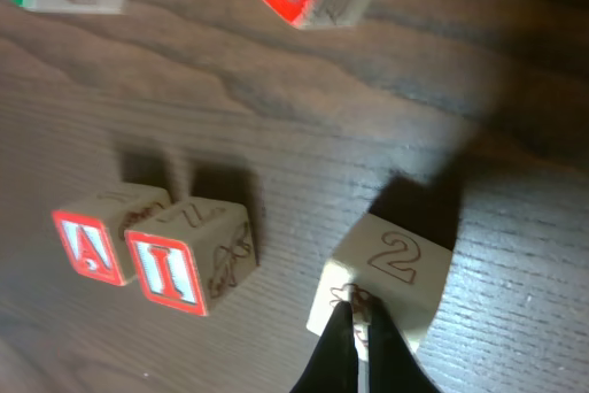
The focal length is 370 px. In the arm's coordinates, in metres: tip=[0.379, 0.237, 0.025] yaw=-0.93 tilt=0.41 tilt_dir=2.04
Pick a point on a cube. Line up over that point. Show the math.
Cube: pixel (385, 263)
Spot straight below the gripper: (391, 264)
Offset right in the picture ≈ 0.005 m
Offset up in the picture ≈ 0.013 m
Picture right, in the arm's axes = (cos(yaw), sin(yaw)) = (cos(-0.93), sin(-0.93)) = (0.598, -0.802)
Picture up, in the arm's axes = (-sin(yaw), cos(yaw)) = (0.802, 0.598)
Move = offset right · picture right + offset up · picture up = 0.005 · (0.598, -0.802) + 0.013 · (0.802, 0.598) = (0.013, 0.004) m
New position = tip + move = (0.379, 0.237) + (0.013, 0.004) = (0.392, 0.241) m
Distance to move = √(0.013² + 0.004²) = 0.014 m
Lined up to begin with (within 0.02 m)? 0.014 < 0.02, so yes
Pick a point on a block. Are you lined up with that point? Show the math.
Block: pixel (191, 246)
Spot straight below the gripper: (391, 264)
Offset right in the picture ≈ -0.057 m
Offset up in the picture ≈ 0.009 m
Picture right, in the arm's axes = (cos(yaw), sin(yaw)) = (cos(-0.93), sin(-0.93)) = (0.598, -0.802)
Picture up, in the arm's axes = (-sin(yaw), cos(yaw)) = (0.802, 0.598)
Move = offset right · picture right + offset up · picture up = -0.057 · (0.598, -0.802) + 0.009 · (0.802, 0.598) = (-0.027, 0.051) m
New position = tip + move = (0.379, 0.237) + (-0.027, 0.051) = (0.352, 0.288) m
Distance to move = √((-0.027)² + 0.051²) = 0.058 m
Lined up (within 0.02 m)? 0.058 ≥ 0.02, so no
